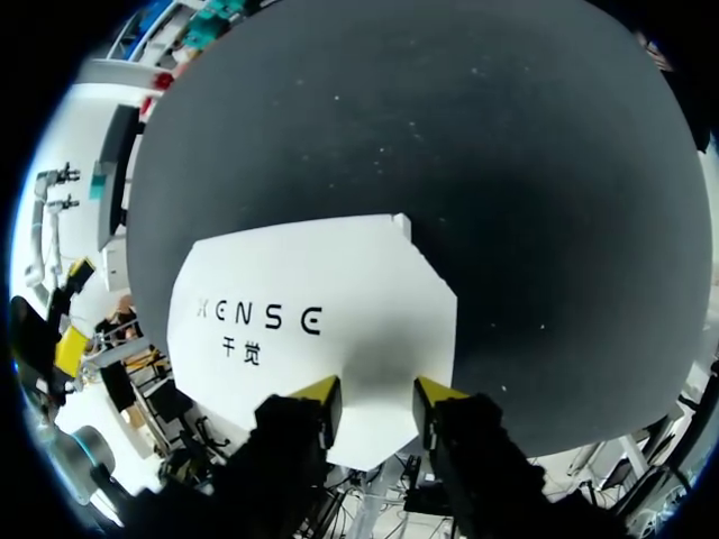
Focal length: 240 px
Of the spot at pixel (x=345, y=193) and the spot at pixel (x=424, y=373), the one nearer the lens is the spot at pixel (x=424, y=373).
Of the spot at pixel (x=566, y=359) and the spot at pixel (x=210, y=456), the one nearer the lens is the spot at pixel (x=566, y=359).
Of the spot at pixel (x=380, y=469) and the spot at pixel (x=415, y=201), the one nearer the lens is the spot at pixel (x=415, y=201).
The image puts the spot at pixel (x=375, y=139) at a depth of 15.3 cm.
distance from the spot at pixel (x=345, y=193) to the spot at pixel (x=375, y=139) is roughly 4.9 cm
